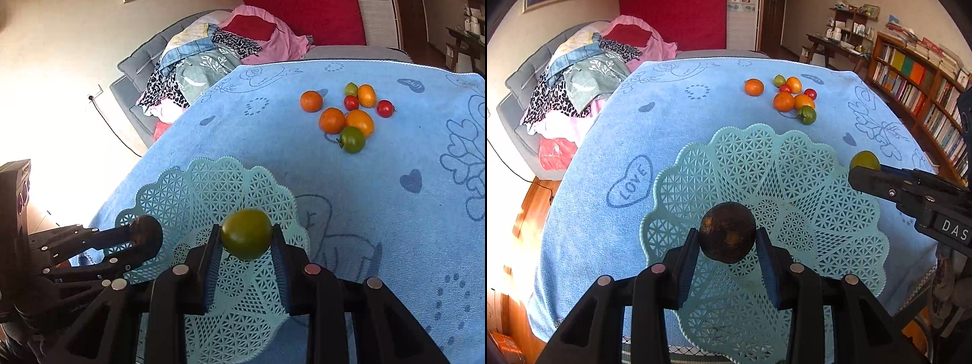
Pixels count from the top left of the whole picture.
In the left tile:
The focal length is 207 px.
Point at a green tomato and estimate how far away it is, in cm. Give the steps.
Pixel: (246, 234)
Endpoints: (242, 208), (252, 260)
Apparent size = sqrt((252 - 242)**2 + (260 - 208)**2) = 53 px
Real size ~ 3.0 cm
Depth = focal length * real size / apparent size = 207 * 3.0 / 53 = 11.7 cm
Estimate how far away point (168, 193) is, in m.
0.240
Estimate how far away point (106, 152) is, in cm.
155.8
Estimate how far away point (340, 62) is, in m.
0.452
